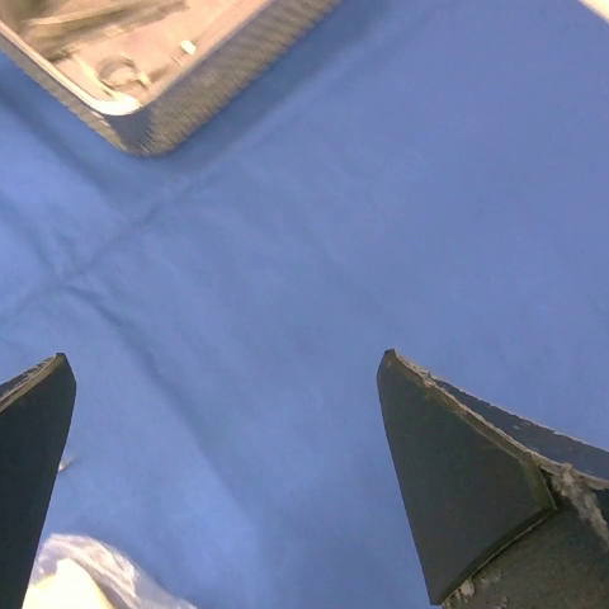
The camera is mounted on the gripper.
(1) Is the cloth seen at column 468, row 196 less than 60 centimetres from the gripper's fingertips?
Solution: Yes
